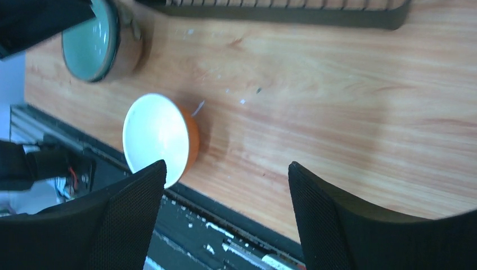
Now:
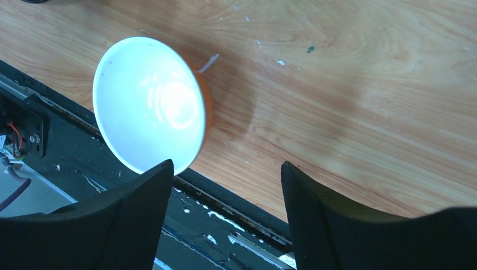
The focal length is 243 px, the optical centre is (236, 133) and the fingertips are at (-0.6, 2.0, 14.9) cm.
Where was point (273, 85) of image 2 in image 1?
[239, 117]
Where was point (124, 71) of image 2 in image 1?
[143, 118]
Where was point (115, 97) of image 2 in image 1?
[137, 136]
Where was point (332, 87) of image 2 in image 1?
[276, 113]
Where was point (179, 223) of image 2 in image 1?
[185, 237]
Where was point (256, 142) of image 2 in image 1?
[234, 160]
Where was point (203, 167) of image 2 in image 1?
[200, 185]
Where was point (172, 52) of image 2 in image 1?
[168, 101]
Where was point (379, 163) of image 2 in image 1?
[317, 164]
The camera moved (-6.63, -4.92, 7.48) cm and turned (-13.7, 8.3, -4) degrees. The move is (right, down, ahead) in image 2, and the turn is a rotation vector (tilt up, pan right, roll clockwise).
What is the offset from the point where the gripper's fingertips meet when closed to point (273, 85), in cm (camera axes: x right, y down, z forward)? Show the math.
Match in image 1: (239, 117)
Lens distortion: small
With the camera's turn undone = (239, 117) rotated by (13.7, -8.3, 4) degrees = (206, 55)
Shift in x = 206 - 273 = -67 px
Pixels from centre = 206 - 236 = -30 px
Depth = (focal length · move right - pixels from centre · move ahead) / shift = (243 · (-6.63) - (-30) · 7.48) / (-67) = (-1611.09 - (-224.4)) / (-67) = -1386.69 / (-67) = 20.7 cm
Right of the camera = (x - centre x) · depth / focal length = (273 - 236) · 20.7 / 243 = 3.2 cm
Down from the camera = (y - centre y) · depth / focal length = (85 - 133) · 20.7 / 243 = -4.1 cm
From the fingertips = (right, down, depth) - fingertips = (3.2, -4.1, 20.7) - (-0.6, 2.0, 14.9) = (3.8, -6.1, 5.8) cm
Between the fingers? no
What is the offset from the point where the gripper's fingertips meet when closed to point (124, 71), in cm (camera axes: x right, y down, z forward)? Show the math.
Match in image 1: (143, 118)
Lens distortion: small
With the camera's turn undone = (143, 118) rotated by (13.7, -8.3, 4) degrees = (97, 45)
Shift in x = 97 - 124 = -27 px
Pixels from centre = 97 - 236 = -139 px
Depth = (focal length · move right - pixels from centre · move ahead) / shift = (243 · (-6.63) - (-139) · 7.48) / (-27) = (-1611.09 - (-1039.72)) / (-27) = -571.37 / (-27) = 21.2 cm
Right of the camera = (x - centre x) · depth / focal length = (124 - 236) · 21.2 / 243 = -9.8 cm
Down from the camera = (y - centre y) · depth / focal length = (71 - 133) · 21.2 / 243 = -5.4 cm
From the fingertips = (right, down, depth) - fingertips = (-9.8, -5.4, 21.2) - (-0.6, 2.0, 14.9) = (-9.2, -7.4, 6.3) cm
Between the fingers? no
